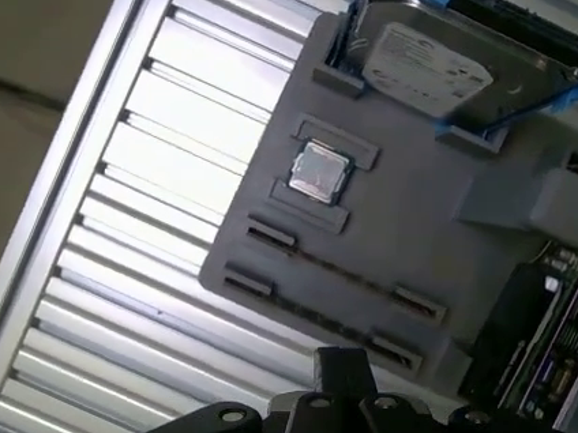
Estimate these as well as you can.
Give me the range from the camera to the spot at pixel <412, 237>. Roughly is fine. 0.37 meters
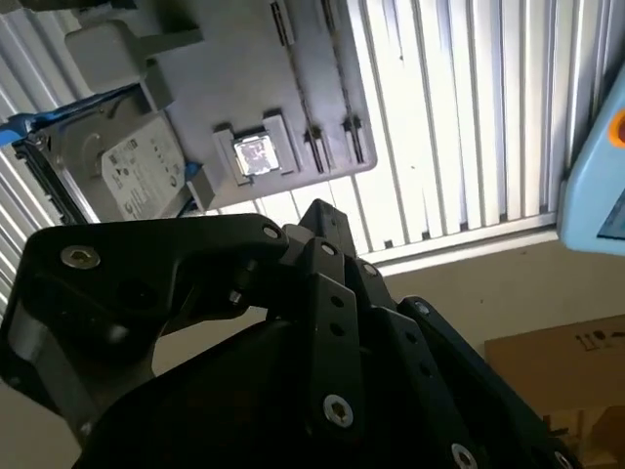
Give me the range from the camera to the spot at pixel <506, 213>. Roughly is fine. 0.40 meters
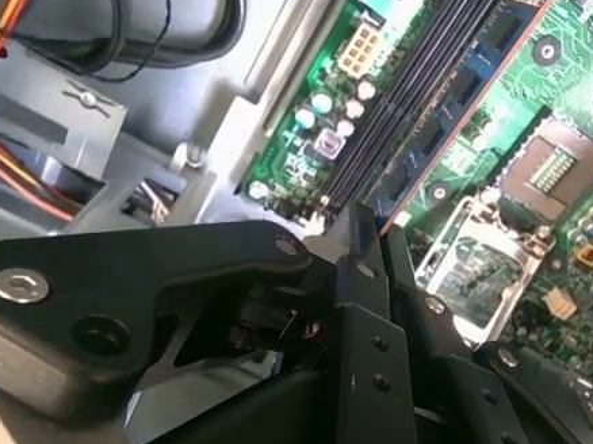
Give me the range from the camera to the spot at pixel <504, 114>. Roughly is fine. 0.23 meters
